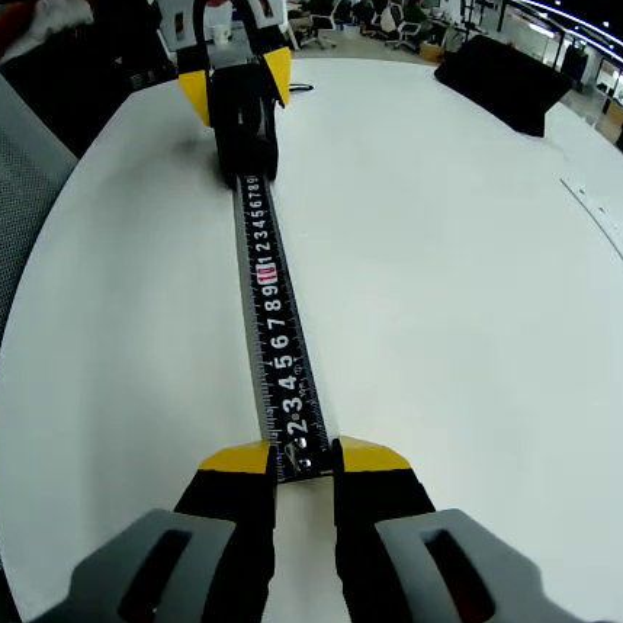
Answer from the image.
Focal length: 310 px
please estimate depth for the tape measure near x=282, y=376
About 5.3 inches
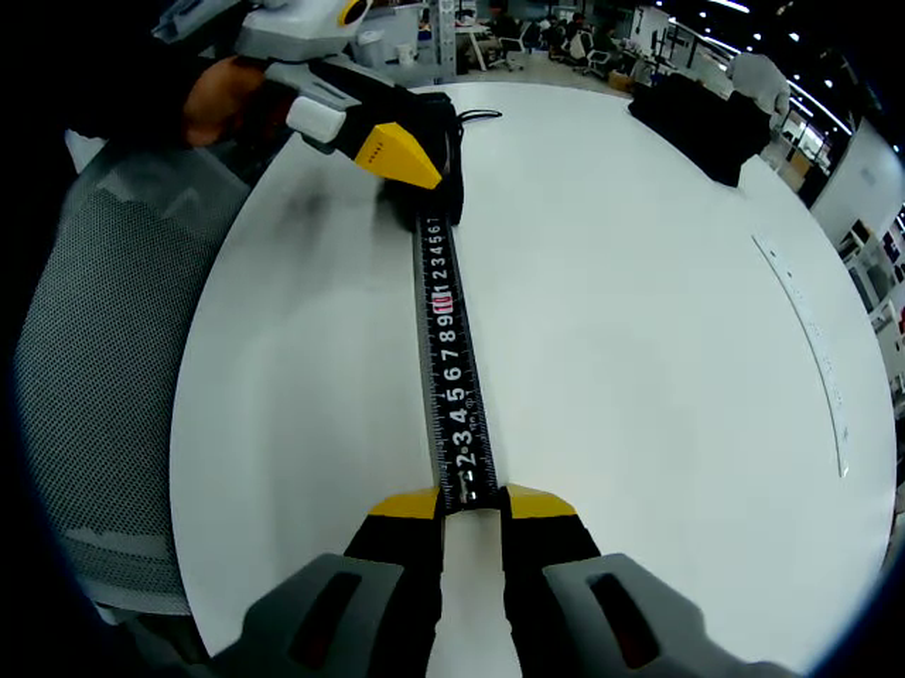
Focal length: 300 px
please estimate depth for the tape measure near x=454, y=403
About 5.2 inches
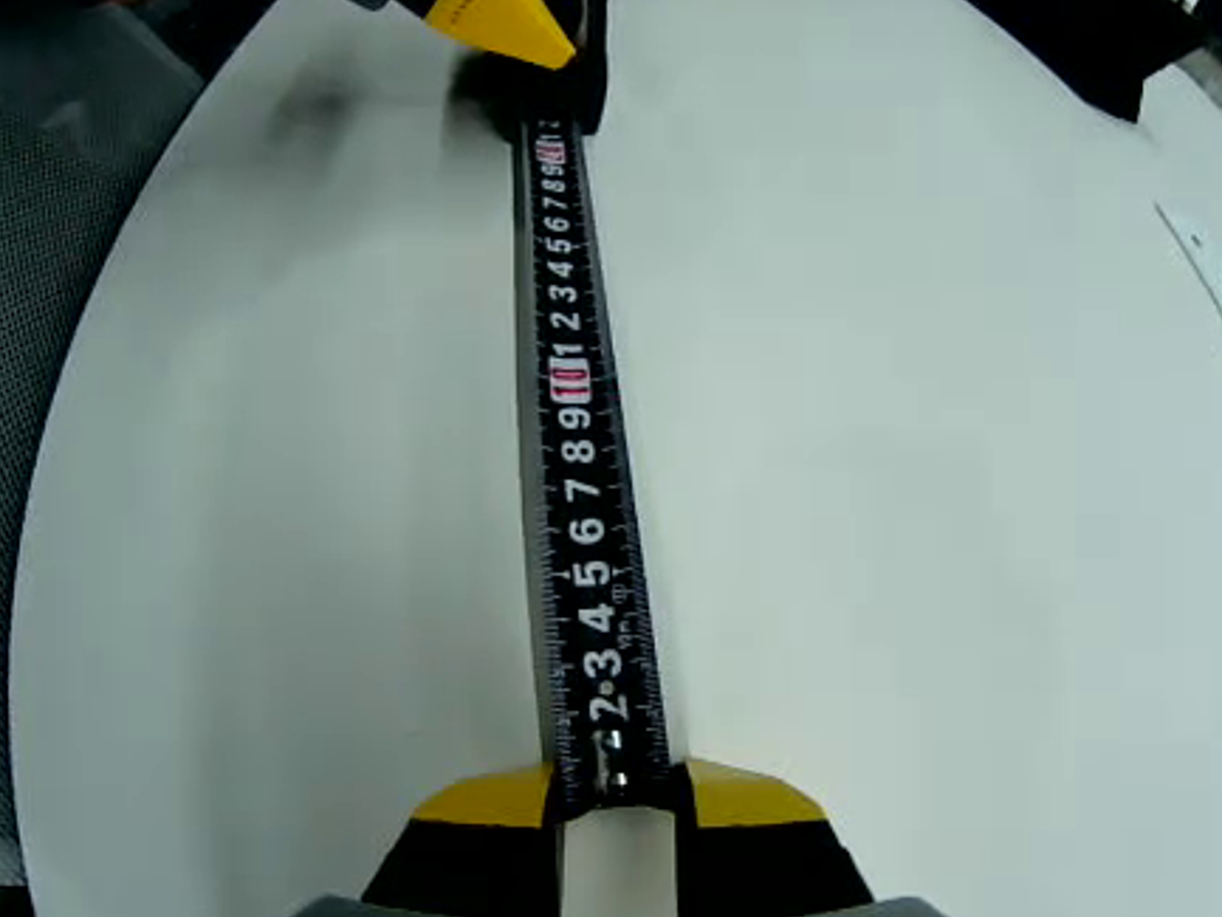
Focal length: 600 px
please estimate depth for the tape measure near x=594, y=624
About 5.0 inches
